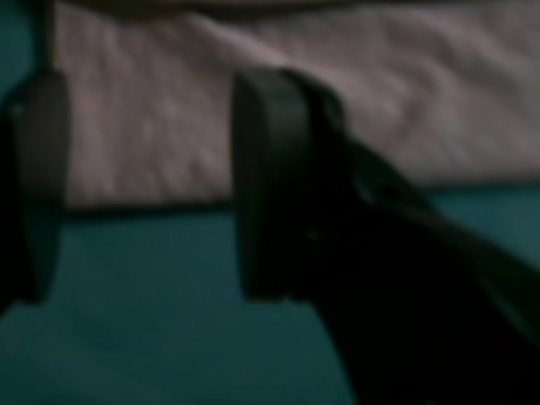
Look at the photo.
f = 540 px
Where along the depth axis is point (120, 247), counting from the camera? I need it in millimetres.
=> 224
How distant is point (463, 165) from point (500, 45)? I need it in millimetres.
=> 61
If I'm looking through this camera, how far away is point (41, 324)? I need it in millimetres.
=> 214
In this picture, how far from the camera is point (463, 165)? I need it in millimetres.
=> 253
I'd like the distance from the camera to point (500, 45). I need it in millimetres.
=> 265
